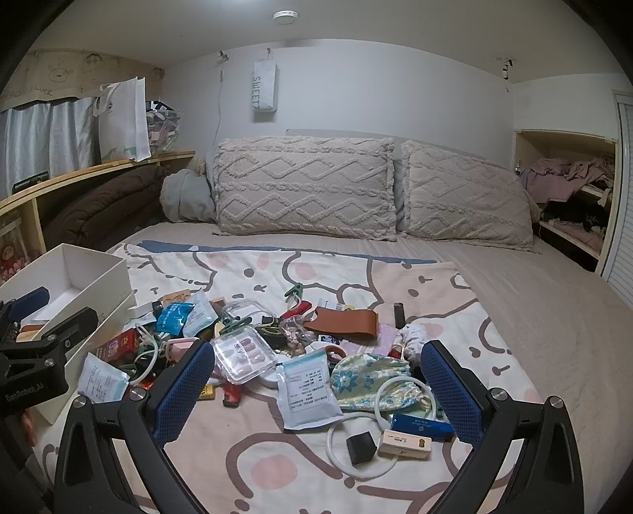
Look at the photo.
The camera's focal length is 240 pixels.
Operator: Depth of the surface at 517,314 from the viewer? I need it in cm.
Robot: It's about 41.6 cm away.
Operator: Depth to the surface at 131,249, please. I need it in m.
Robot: 0.571 m.
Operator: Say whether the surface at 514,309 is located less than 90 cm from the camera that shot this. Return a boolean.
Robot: True
